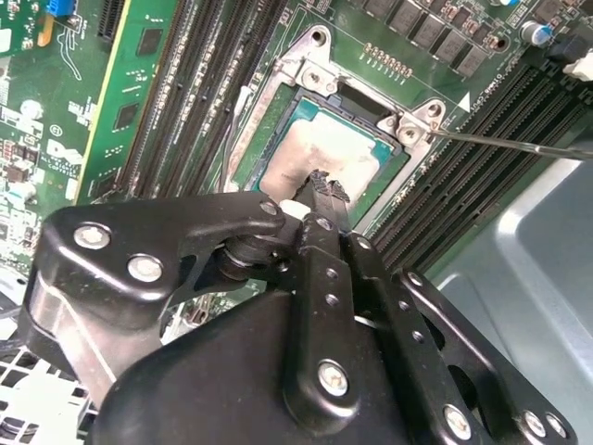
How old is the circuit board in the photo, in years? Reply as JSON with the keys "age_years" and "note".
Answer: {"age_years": null, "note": "The board's age can't be told from the photo."}
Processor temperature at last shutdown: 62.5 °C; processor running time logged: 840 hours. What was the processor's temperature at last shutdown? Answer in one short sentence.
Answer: It was 62.5 °C at last shutdown.
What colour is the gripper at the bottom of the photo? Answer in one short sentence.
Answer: The gripper is black.
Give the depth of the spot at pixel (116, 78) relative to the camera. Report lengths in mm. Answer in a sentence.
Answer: It's roughly 118 millimeters from the lens.
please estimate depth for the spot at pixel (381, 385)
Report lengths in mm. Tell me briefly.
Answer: 75 millimeters.
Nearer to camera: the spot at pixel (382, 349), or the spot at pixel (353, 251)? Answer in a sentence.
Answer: That would be the spot at pixel (382, 349).
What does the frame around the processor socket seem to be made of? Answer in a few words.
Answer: Silvery metal
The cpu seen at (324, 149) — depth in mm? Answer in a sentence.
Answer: I'd estimate 156 millimeters.
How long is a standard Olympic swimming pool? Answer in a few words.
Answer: 50 metres long
